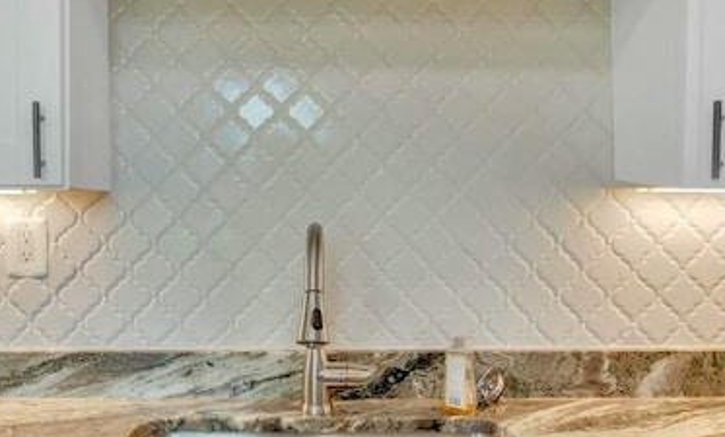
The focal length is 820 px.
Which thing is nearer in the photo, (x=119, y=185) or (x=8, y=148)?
(x=8, y=148)

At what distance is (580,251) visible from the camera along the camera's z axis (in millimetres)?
1647

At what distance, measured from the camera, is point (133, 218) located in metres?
1.58

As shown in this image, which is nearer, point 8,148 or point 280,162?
point 8,148

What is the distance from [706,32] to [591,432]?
685 mm

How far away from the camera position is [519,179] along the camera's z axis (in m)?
1.63

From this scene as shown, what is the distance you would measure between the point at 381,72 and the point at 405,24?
4.2 inches

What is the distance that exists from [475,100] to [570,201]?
0.27m

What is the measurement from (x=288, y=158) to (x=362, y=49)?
0.26 m

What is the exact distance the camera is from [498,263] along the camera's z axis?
5.38ft

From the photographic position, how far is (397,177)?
5.31ft

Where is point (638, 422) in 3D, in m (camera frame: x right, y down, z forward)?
(0.48, 0.36, 1.50)

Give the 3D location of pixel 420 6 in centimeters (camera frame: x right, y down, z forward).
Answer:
(11, -42, 160)

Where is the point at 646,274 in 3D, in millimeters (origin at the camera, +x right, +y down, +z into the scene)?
(555, 108, 1661)

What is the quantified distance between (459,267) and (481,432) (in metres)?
0.31

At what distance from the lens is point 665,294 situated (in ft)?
5.47

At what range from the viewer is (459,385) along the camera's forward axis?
1524mm

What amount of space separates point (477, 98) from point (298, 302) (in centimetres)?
54

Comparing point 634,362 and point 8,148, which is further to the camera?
point 634,362

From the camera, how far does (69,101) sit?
1267 mm

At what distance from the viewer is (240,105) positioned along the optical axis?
1.59 meters
